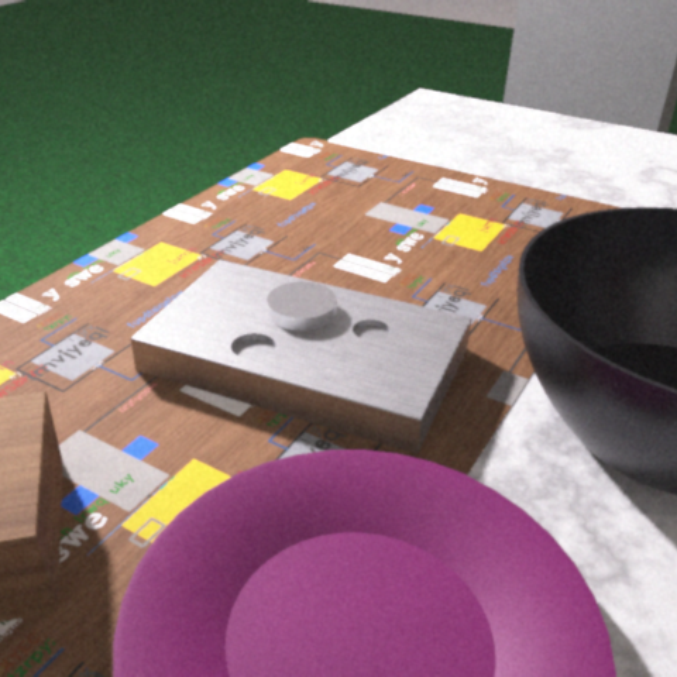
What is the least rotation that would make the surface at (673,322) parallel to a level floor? 56°
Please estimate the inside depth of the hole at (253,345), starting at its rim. 0.4 centimetres
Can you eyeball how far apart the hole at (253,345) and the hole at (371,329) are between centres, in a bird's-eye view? 6.4 centimetres
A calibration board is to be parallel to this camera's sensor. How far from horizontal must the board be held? 56°
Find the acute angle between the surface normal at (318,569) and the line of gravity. 0°
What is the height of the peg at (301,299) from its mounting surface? 0.8 centimetres
